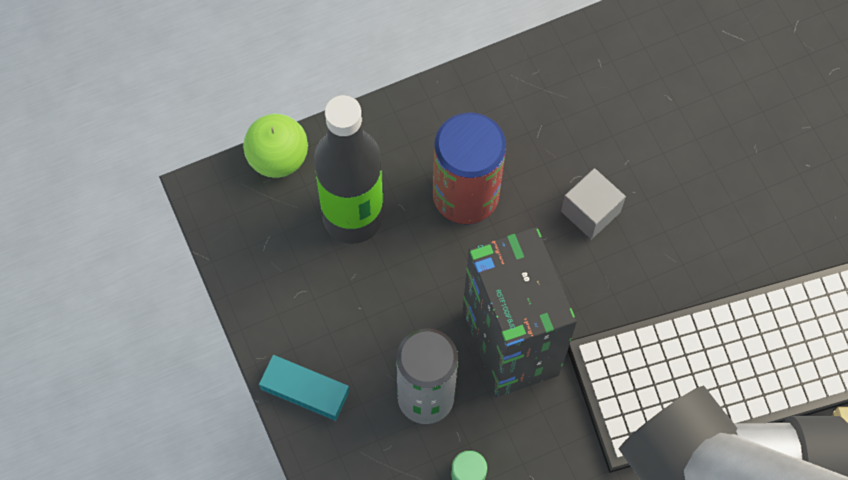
For this image, determine the depth of the keyboard at pixel (725, 351). [m] Digits only. -> 1.41
Estimate the distance between the camera and pixel (827, 375). [m] Digits only. -> 1.40
Camera-to-pixel (634, 419) range in m? Digits only. -> 1.38
I'd like the distance from the camera to the can at pixel (468, 167). [m] Digits only. -> 1.36
